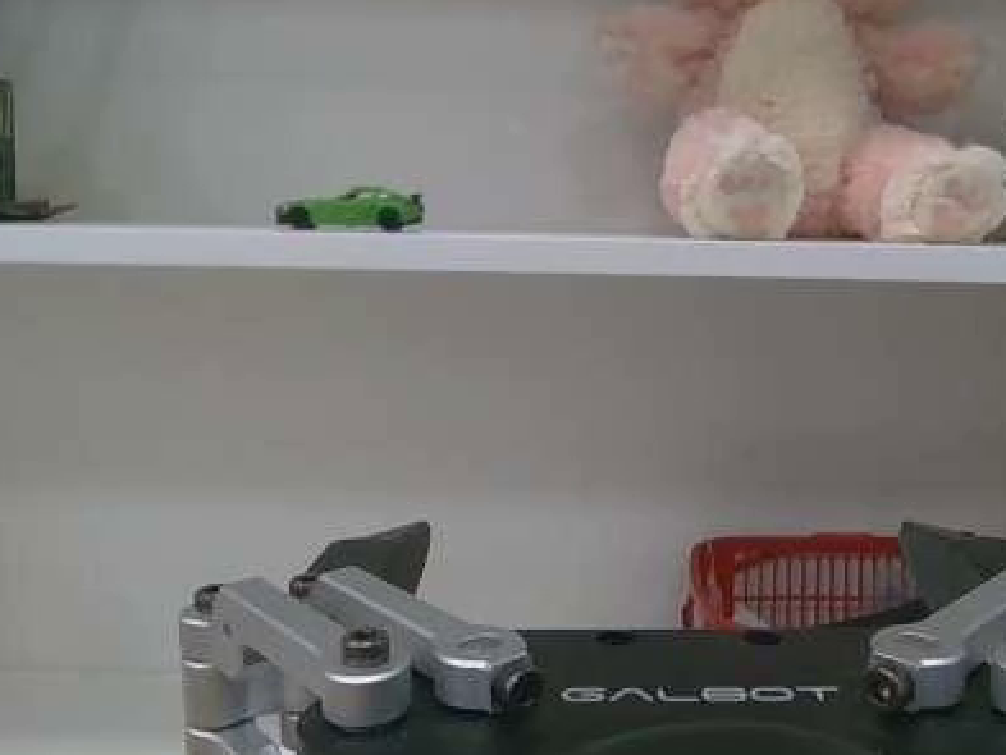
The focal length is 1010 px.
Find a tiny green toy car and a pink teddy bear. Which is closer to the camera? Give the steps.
Tiny green toy car: at (349, 208), depth ≈ 56.1 cm
Pink teddy bear: at (797, 42), depth ≈ 62.2 cm
Depths: 56.1 < 62.2
Answer: tiny green toy car
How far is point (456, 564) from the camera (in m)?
0.769
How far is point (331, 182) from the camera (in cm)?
73.9
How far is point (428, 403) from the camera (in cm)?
75.6
